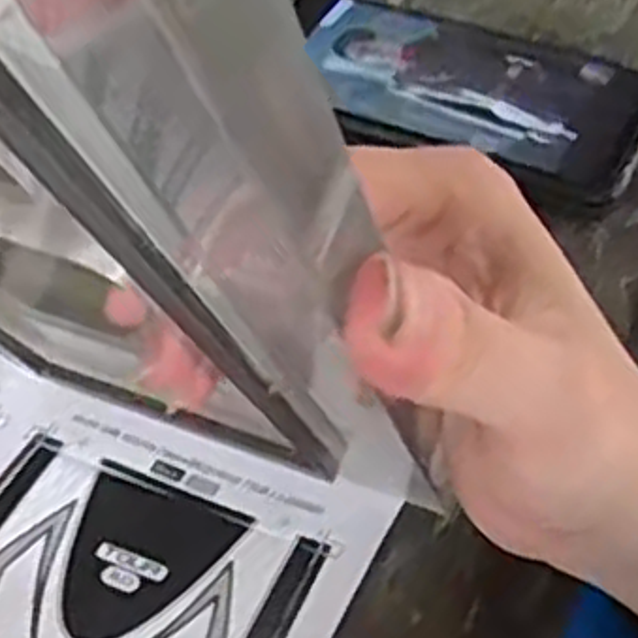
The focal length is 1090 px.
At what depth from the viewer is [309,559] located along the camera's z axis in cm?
30.2

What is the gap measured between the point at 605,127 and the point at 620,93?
2.2 cm

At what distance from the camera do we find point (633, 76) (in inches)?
16.23

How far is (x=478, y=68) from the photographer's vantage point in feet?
1.403

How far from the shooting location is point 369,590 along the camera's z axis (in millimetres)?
294

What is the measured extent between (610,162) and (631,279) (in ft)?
0.165

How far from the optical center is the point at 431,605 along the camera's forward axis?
29.1 cm

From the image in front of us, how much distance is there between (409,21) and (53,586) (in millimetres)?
268

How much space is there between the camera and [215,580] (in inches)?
11.81

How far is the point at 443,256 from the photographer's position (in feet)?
0.737

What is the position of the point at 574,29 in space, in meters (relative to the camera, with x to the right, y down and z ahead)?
(0.110, -0.124, 0.463)

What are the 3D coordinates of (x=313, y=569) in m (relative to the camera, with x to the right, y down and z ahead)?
(-0.001, 0.069, 0.300)

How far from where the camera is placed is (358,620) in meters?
0.289

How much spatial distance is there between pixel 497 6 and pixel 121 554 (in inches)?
11.75

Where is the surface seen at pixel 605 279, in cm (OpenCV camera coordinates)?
(9.6, -1.3, 36.1)

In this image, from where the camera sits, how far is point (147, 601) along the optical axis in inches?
11.74
